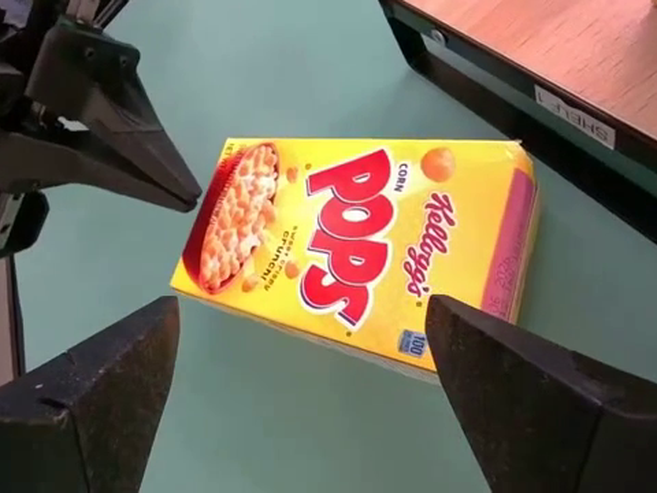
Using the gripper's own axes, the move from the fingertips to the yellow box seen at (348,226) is 1.6 centimetres to the right, 0.7 centimetres up and 5.0 centimetres forward.
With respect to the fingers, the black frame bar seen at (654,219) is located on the right.
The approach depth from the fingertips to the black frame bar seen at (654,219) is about 3.5 centimetres.
